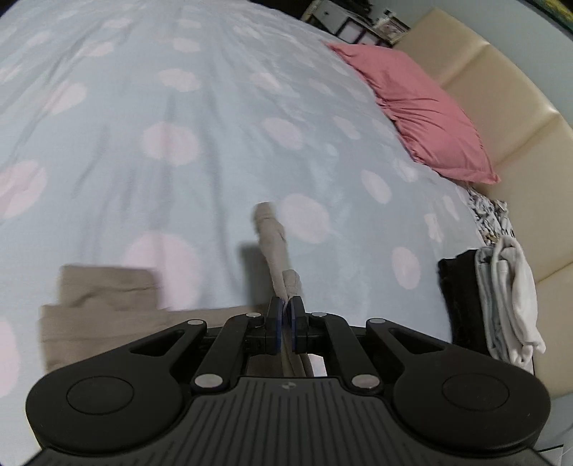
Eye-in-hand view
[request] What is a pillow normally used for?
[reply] A pillow is normally used to support the head while resting or sleeping.
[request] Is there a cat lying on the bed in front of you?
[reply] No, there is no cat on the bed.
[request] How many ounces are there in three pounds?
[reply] 48 ounces
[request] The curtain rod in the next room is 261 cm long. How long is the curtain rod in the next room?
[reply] 261 cm
[request] What's the range from the camera to the pale blue bedspread at column 215, row 90? Use centimeters. Roughly is fine.
[reply] 34 cm
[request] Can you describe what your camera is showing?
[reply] A black gripper is over a bed with a pale blue spread covered in pinkish dots, with a grayish-brown piece of fabric lying on it, a pink pillow further back and some folded cloths on the right.
[request] What depth would a depth sensor at the camera report for the pink pillow at column 423, row 111? Use centimeters. Roughly is fine.
[reply] 63 cm
